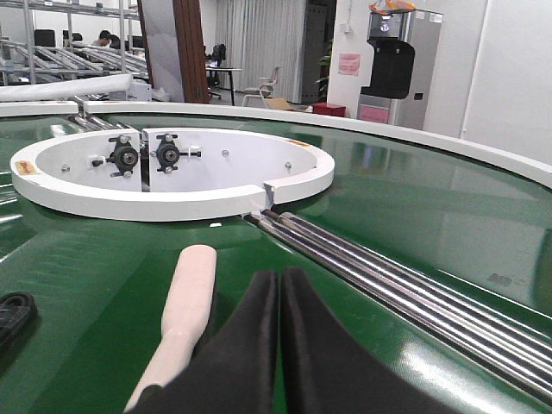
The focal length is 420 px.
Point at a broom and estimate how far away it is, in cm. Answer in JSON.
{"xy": [186, 300], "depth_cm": 34.7}
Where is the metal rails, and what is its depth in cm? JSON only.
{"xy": [388, 285], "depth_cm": 50.6}
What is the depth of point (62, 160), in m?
0.897
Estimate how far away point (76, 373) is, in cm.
34.1
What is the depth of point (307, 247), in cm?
59.1
